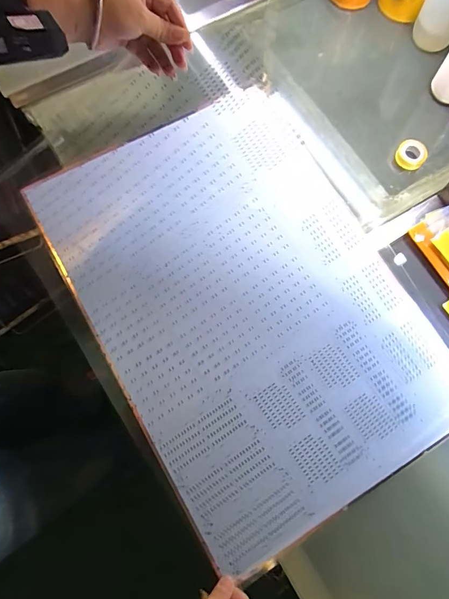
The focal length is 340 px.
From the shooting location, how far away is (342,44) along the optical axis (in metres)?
0.656

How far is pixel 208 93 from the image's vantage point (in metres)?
0.456

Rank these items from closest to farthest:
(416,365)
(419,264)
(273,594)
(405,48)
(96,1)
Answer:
(96,1)
(416,365)
(419,264)
(405,48)
(273,594)

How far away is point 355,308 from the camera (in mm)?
457

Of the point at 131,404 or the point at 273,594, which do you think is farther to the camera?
the point at 273,594

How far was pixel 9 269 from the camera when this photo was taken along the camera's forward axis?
0.955 m

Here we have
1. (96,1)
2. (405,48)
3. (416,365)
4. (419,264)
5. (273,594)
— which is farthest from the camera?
(273,594)

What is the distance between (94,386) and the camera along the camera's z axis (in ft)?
3.356

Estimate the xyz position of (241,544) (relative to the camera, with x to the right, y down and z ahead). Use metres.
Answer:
(0.021, 0.301, 0.392)

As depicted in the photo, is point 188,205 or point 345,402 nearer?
point 345,402

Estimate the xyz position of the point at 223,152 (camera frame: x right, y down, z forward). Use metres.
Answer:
(0.001, -0.190, 0.467)

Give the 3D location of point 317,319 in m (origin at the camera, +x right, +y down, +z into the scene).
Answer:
(0.130, 0.029, 0.462)

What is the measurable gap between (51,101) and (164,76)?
0.767 feet

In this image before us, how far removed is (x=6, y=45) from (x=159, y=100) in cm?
17.6

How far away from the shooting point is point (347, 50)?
2.167ft

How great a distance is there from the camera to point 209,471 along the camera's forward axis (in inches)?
16.44

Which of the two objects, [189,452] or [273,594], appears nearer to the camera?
[189,452]

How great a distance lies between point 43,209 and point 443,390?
24.14 inches

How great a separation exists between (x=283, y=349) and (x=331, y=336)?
2.72 inches

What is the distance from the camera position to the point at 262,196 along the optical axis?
1.530 ft

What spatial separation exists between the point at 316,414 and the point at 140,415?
9.10 inches

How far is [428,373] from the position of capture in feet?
1.434

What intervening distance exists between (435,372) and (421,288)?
0.401ft
